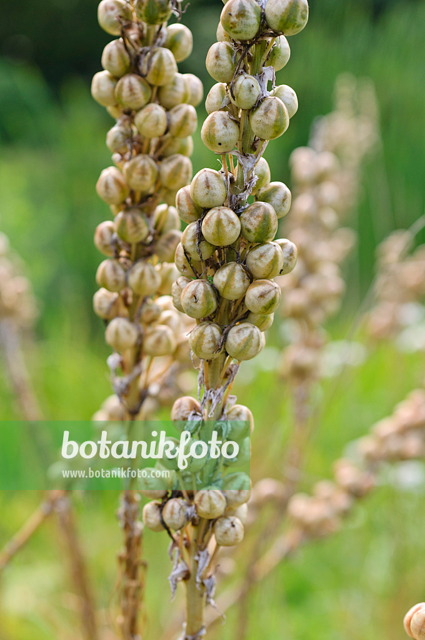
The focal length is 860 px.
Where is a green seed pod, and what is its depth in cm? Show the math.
Position in the image: (269, 119)
Opposite edges: (262, 139), (277, 98)
Apparent size = √((277 - 262)² + (139 - 98)²) = 44 px
Real size ≈ 1.4 cm
Depth = focal length × real size / apparent size = 860 × 1.4 / 44 = 27.4 cm
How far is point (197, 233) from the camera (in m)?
0.281
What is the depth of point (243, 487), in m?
0.300
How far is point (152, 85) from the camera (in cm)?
33.8
